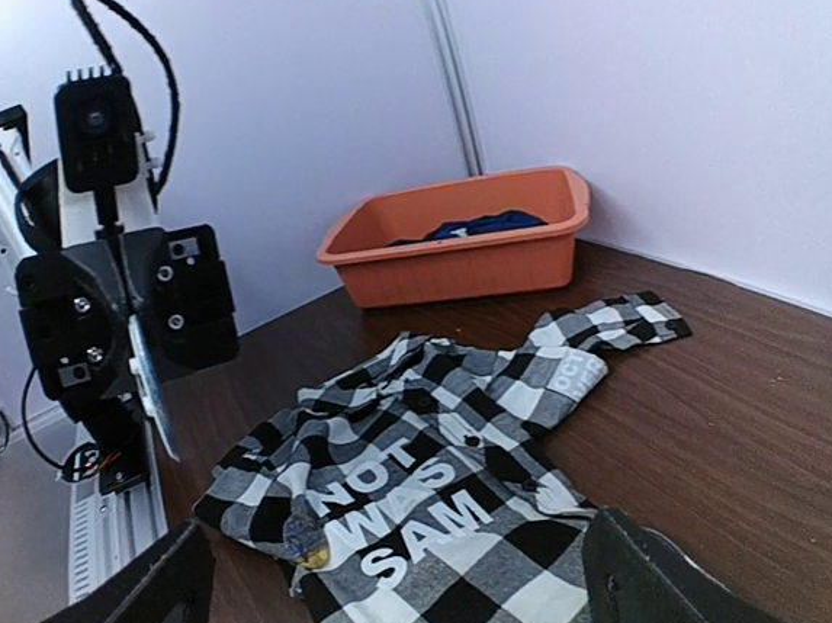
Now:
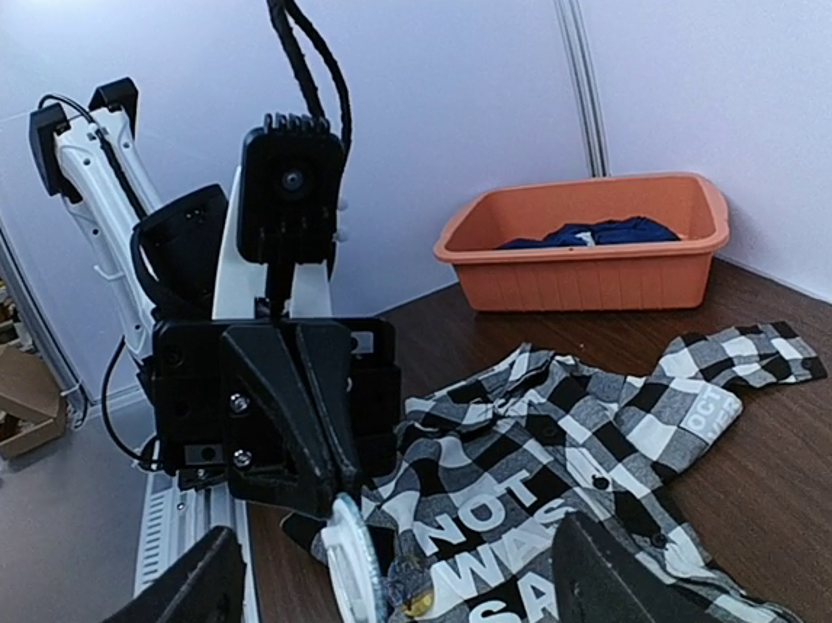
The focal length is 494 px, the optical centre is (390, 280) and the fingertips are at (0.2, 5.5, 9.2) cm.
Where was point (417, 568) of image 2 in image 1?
[310, 526]
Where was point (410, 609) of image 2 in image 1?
[307, 561]
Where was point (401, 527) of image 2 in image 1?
[294, 493]
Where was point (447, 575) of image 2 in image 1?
[340, 532]
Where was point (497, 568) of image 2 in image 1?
[383, 521]
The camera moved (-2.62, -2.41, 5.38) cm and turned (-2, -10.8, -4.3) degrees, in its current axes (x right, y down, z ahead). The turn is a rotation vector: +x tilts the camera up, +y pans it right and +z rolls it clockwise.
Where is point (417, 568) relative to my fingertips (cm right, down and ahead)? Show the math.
Match in image 1: (310, 526)
Lens distortion: too large to triangulate
Estimated depth ≈ 28.7 cm
Right of the camera ≈ 1.8 cm
Down from the camera ≈ 18.9 cm
From the fingertips = (right, down, depth) − fingertips = (1.8, 18.9, 28.7) − (0.2, 5.5, 9.2) = (1.6, 13.4, 19.5) cm
Is that point where the fingertips would close? no
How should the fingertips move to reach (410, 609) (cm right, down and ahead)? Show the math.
Match in image 1: (307, 561)
Lens distortion: too large to triangulate
Estimated depth ≈ 26.2 cm
Right of the camera ≈ 1.2 cm
Down from the camera ≈ 20.6 cm
From the fingertips = (right, down, depth) − fingertips = (1.2, 20.6, 26.2) − (0.2, 5.5, 9.2) = (1.0, 15.1, 17.0) cm
Is that point where the fingertips would close? no
